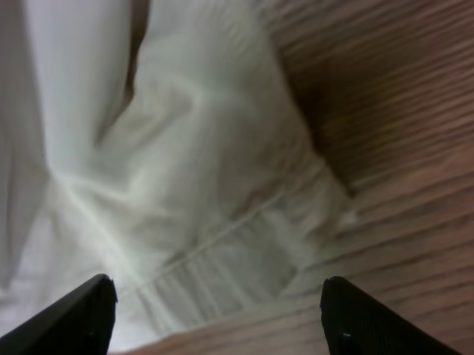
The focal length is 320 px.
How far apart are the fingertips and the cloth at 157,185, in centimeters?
5.3

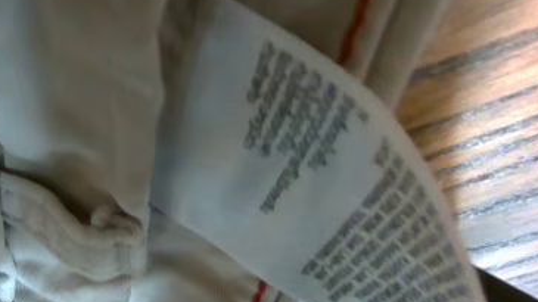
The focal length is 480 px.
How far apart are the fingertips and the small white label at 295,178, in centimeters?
3.8

